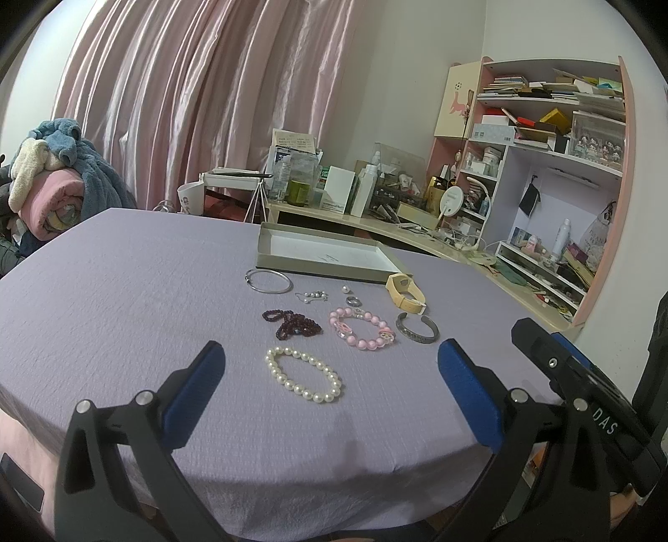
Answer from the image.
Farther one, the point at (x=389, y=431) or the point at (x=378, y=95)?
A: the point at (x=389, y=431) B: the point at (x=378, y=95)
B
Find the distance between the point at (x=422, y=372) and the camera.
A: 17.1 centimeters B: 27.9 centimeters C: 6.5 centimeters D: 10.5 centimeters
B
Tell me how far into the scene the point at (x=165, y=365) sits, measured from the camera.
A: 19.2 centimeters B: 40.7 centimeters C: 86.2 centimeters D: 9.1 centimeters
A
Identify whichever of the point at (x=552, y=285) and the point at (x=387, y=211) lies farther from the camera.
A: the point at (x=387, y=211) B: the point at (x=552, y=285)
A
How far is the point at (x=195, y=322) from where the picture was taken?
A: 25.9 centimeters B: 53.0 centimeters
A
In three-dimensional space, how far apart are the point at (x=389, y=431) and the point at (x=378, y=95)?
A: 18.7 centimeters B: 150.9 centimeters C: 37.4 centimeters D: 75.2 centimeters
B
